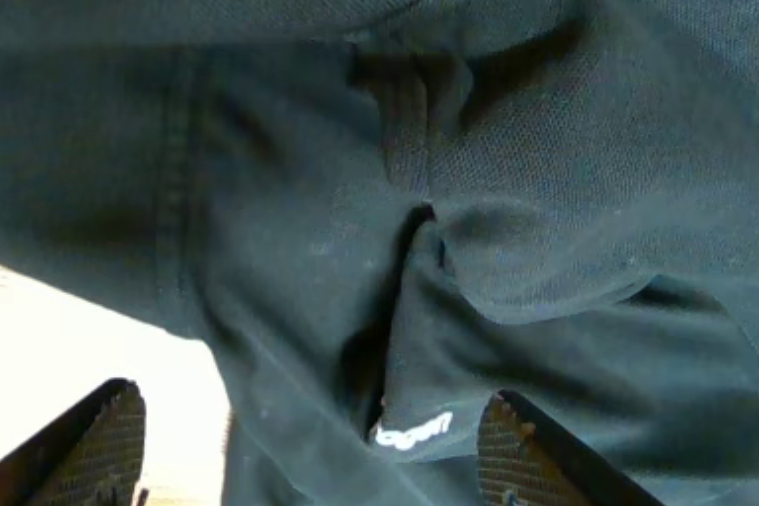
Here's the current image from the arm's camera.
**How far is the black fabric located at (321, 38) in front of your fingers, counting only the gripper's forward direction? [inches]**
around 3.8 in

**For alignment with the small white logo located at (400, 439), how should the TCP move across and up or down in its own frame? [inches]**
right 1.1 in; down 3.9 in

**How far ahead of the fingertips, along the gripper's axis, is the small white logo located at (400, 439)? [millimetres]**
around 86 mm

